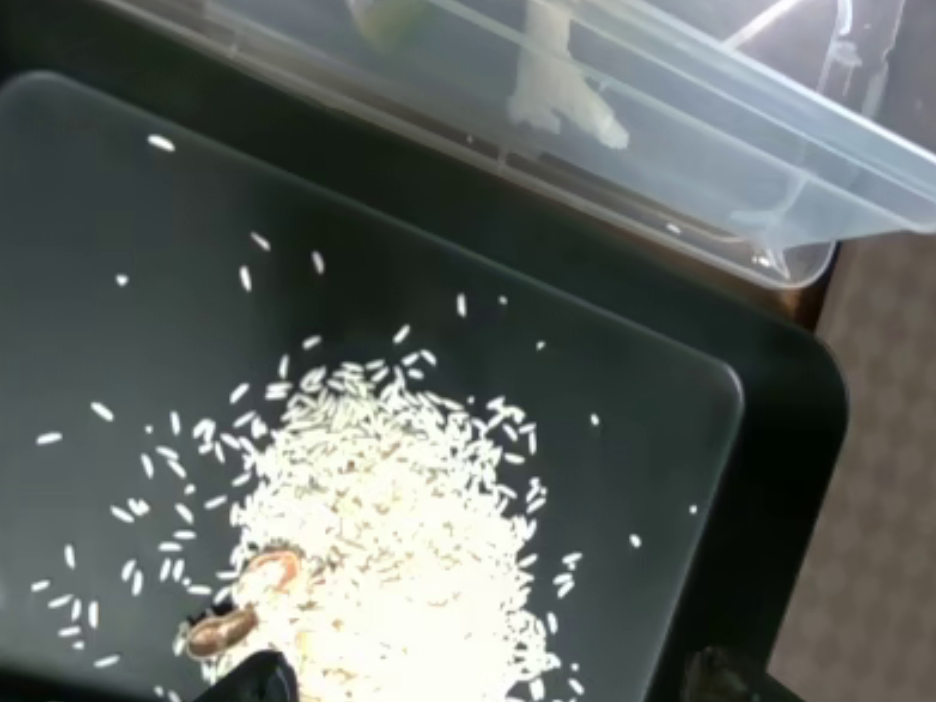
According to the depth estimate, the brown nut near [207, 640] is 22 centimeters from the camera.
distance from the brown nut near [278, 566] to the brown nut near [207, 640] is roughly 3 centimeters
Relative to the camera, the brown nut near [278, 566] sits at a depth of 23 centimeters.
